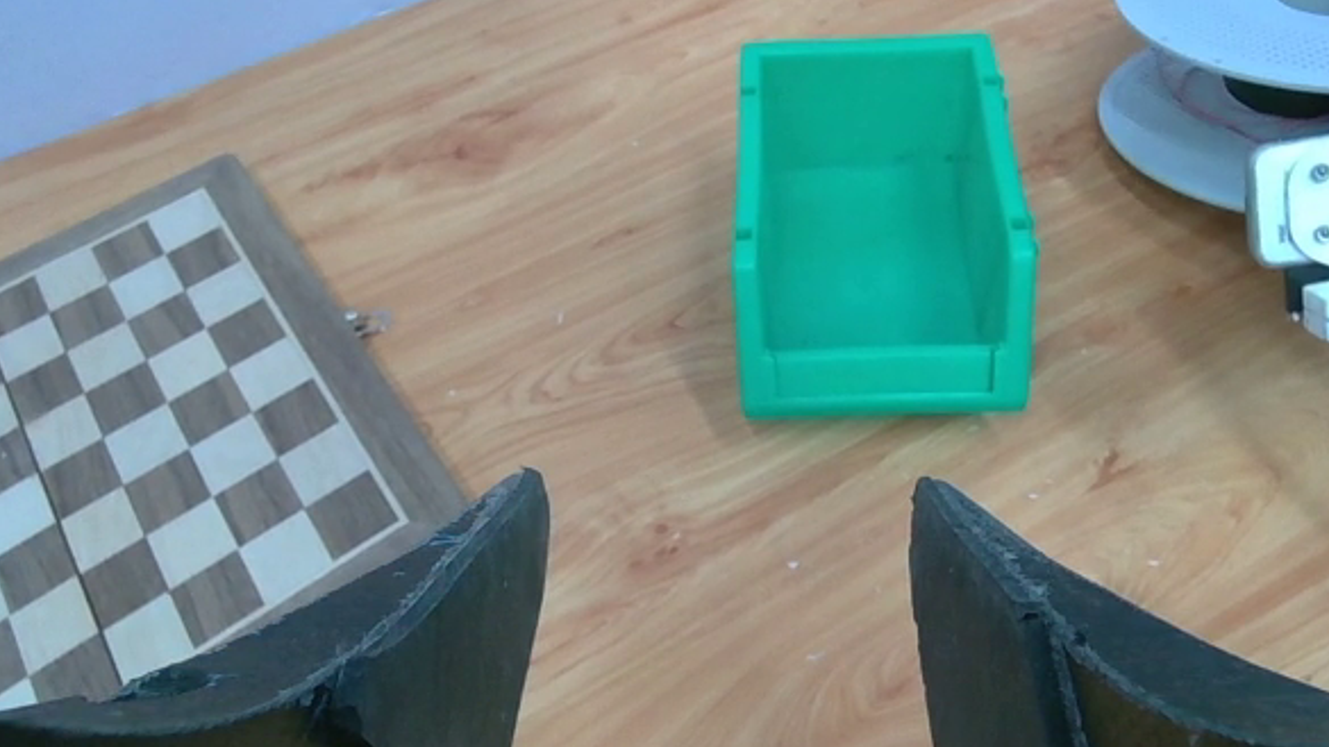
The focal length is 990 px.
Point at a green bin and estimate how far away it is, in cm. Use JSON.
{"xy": [882, 239], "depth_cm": 50.2}
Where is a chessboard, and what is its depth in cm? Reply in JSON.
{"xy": [92, 459], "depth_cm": 43.2}
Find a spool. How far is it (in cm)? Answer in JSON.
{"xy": [1323, 21], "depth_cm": 45.9}
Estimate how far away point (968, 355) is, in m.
0.41
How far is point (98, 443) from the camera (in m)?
0.44
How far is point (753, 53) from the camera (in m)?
0.47
